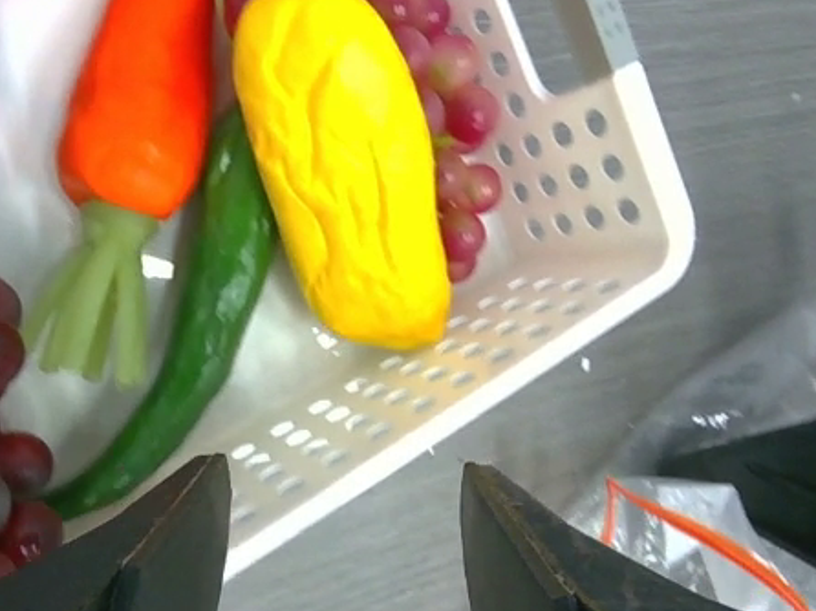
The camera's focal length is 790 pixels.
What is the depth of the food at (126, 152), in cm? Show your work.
Physical span ≈ 3.8 cm
Opposite edges: (63, 136), (197, 171)
Span in the image = √((197 - 63)² + (171 - 136)²) = 138 px
Distance from the camera = focal length × physical span / span in the image = 790 × 3.8 / 138 = 21.8 cm
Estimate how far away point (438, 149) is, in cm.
26.1
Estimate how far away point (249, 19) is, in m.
0.205
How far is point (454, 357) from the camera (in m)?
0.251
